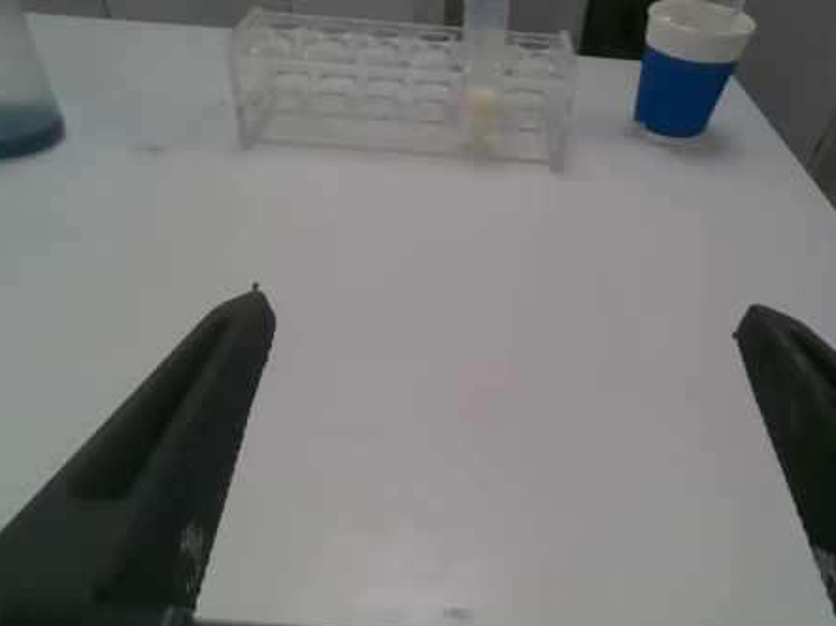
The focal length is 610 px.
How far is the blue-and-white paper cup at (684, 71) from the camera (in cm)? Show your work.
Actual size: about 6.4 cm
Edge pixels: (643, 66), (729, 78)
Size in the image = sqrt((729 - 643)^2 + (78 - 66)^2) = 87 px
Depth = focal length * actual size / size in the image = 610 * 6.4 / 87 = 44.9 cm
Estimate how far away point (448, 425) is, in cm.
27.9
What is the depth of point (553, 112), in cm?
44.3
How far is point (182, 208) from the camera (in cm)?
38.9
